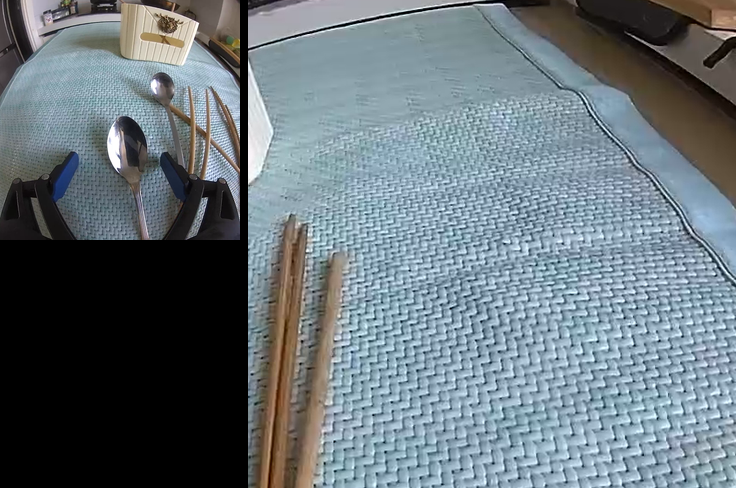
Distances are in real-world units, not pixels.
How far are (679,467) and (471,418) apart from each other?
83mm

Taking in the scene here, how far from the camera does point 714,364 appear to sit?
0.229 metres

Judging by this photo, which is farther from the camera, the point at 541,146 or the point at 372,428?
the point at 541,146

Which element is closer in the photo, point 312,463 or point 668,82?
point 312,463

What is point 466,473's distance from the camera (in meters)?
0.189

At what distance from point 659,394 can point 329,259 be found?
0.611 ft

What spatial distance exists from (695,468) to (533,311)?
101 millimetres

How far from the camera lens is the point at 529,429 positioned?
0.671 feet

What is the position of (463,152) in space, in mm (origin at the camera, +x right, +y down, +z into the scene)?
(-18, -66, 402)

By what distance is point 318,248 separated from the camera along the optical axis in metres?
0.314

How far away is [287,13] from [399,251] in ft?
1.972

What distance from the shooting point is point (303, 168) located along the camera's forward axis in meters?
0.408

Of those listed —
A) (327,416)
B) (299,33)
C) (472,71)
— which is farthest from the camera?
(299,33)

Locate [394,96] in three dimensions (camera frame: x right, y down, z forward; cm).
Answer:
(-8.3, -14.1, 51.5)

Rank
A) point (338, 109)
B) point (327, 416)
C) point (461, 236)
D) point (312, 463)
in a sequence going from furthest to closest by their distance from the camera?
point (338, 109) > point (461, 236) > point (327, 416) > point (312, 463)

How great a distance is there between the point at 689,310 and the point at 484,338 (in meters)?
0.099

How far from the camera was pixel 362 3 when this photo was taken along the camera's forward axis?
75.9cm

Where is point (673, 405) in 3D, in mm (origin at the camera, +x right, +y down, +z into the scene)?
(75, 59, 212)

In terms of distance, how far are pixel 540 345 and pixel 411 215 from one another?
0.430ft

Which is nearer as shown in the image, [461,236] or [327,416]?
[327,416]

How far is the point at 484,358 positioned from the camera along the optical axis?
0.768 feet

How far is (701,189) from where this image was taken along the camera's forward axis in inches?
13.67

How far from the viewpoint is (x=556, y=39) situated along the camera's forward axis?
2.103 feet
